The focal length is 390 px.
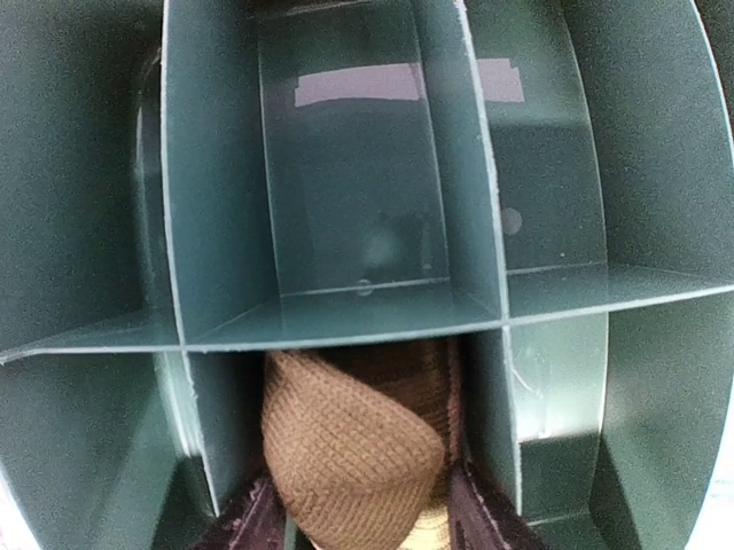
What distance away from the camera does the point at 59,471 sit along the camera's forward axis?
7.8cm

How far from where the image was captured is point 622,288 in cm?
7.4

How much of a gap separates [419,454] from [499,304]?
36mm

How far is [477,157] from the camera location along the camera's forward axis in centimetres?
6.7

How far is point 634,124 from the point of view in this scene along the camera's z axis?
93mm

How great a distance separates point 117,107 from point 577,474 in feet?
0.765

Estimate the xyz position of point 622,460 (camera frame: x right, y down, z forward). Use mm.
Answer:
(99, 69, 113)

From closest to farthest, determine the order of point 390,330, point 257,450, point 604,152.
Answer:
point 390,330
point 257,450
point 604,152

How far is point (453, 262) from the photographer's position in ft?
0.391

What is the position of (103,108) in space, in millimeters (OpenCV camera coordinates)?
(-89, -59, 110)

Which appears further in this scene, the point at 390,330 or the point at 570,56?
the point at 570,56

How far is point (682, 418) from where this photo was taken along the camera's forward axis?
81 millimetres

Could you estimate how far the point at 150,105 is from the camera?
0.133 metres

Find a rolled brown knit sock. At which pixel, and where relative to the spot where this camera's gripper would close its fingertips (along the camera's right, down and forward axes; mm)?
(350, 453), offset (-4, -16, -16)

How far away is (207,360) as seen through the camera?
0.076m

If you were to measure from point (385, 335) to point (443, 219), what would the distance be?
0.241 ft

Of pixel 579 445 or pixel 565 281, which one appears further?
pixel 579 445

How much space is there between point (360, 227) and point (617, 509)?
0.146 m
